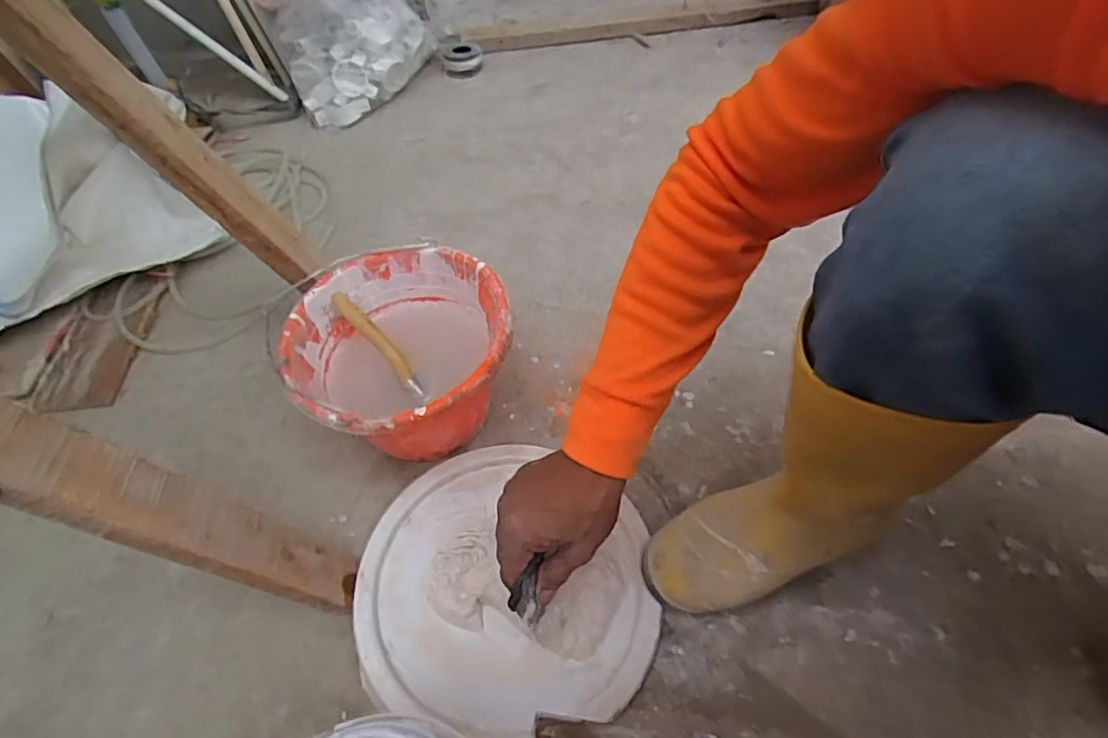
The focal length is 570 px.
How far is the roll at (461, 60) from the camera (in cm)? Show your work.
Edge pixels: (441, 60), (483, 60)
Physical size ≈ 9.3 cm
Apparent size = 483 − 441 = 42 px
Distance from the camera = focal length × physical size ÷ apparent size = 570 × 9.3 ÷ 42 = 126.2 cm
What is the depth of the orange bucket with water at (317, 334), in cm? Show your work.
Edge pixels: (274, 353), (507, 353)
Physical size ≈ 26.5 cm
Apparent size = 507 − 274 = 233 px
Distance from the camera = focal length × physical size ÷ apparent size = 570 × 26.5 ÷ 233 = 64.8 cm
